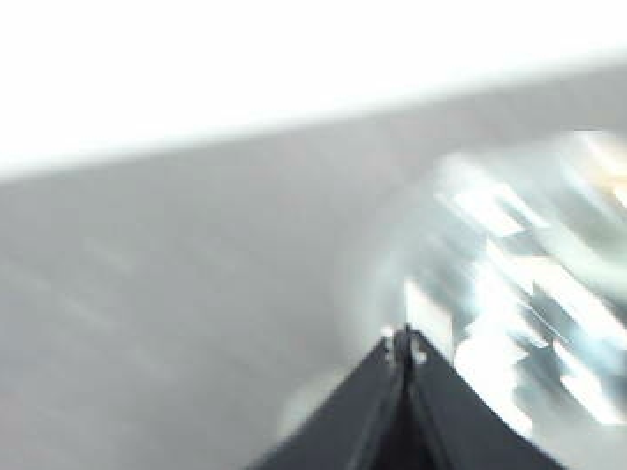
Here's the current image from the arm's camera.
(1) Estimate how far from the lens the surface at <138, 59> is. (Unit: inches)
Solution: about 31.6 in
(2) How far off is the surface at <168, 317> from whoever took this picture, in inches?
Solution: about 22.4 in
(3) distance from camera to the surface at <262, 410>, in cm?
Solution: about 48.5 cm
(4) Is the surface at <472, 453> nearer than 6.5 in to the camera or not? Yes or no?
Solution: yes
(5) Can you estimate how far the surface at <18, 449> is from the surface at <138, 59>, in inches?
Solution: about 17.0 in
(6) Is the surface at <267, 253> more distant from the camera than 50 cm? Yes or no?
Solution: yes
